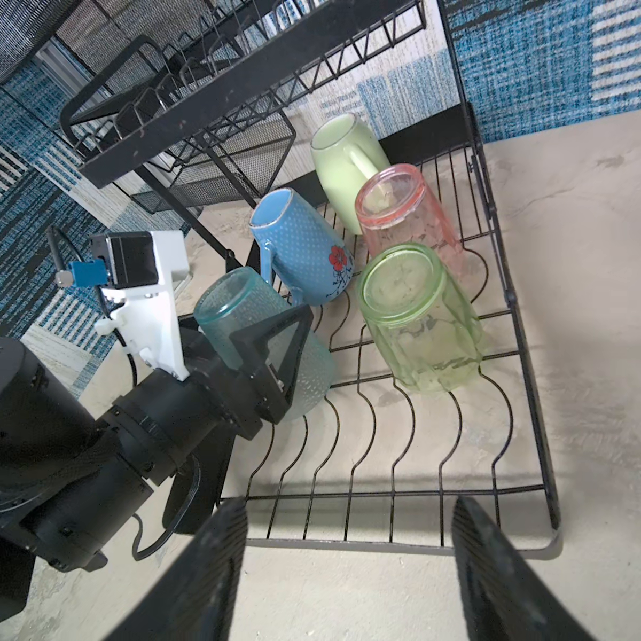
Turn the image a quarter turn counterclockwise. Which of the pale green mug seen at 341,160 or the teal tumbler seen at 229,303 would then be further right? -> the teal tumbler
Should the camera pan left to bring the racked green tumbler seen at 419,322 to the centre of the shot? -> no
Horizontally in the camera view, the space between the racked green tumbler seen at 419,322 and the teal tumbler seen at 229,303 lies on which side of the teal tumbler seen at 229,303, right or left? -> right
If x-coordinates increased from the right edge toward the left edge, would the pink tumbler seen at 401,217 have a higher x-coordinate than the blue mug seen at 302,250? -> no
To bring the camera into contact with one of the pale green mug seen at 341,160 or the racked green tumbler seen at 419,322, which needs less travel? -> the racked green tumbler
